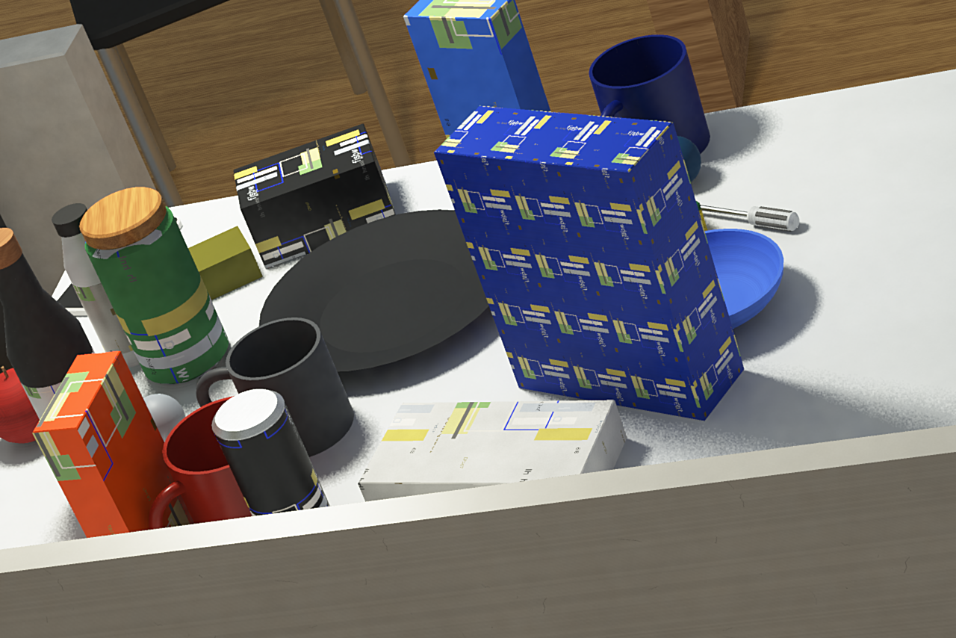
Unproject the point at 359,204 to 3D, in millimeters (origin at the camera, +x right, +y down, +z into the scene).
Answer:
(-102, -99, 1940)

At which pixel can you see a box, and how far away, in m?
(593, 258), 1.559 m

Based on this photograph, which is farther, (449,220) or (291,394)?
(449,220)

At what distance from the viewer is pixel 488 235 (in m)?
1.609

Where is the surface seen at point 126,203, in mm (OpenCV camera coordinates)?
(-282, -92, 1796)

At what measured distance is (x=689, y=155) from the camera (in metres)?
1.840

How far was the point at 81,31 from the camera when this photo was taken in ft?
11.204

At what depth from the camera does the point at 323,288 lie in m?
1.886

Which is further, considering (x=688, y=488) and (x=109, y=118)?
(x=109, y=118)

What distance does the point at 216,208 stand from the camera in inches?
81.63

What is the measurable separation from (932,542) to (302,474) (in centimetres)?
57.4

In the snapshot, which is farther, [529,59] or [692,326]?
[529,59]

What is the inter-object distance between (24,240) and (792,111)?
1938mm

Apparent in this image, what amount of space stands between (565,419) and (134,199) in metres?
0.429

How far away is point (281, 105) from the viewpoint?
417.8 cm

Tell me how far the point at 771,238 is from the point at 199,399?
1.526ft

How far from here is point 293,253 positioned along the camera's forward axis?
1.954m

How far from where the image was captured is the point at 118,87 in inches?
141.05
